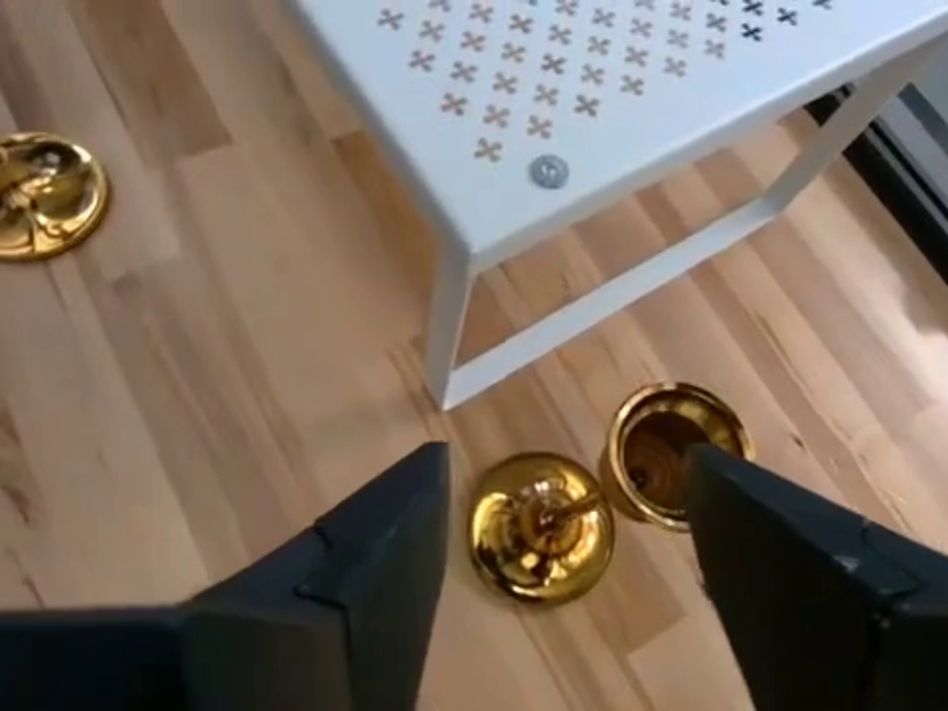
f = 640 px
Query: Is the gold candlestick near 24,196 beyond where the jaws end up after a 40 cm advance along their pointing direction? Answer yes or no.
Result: No
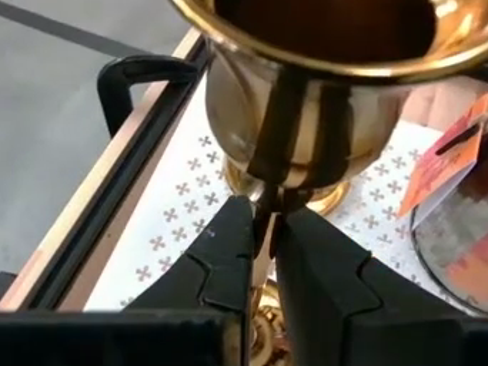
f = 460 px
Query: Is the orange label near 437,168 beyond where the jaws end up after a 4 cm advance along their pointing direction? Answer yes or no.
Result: Yes
